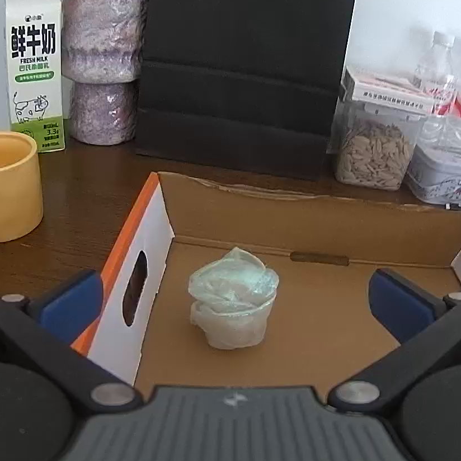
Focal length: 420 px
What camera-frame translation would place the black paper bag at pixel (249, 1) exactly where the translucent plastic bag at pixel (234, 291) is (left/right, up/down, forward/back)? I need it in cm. Left 1.7 cm / down 28.5 cm / back 21.3 cm.
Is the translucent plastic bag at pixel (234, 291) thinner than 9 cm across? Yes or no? Yes.
